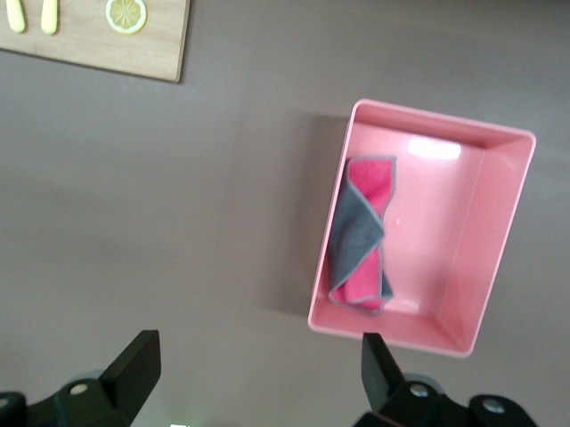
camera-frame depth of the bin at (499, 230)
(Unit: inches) 18.7 inches.
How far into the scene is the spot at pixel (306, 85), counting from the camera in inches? 21.1 inches.
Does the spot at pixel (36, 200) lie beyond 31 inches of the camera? No.
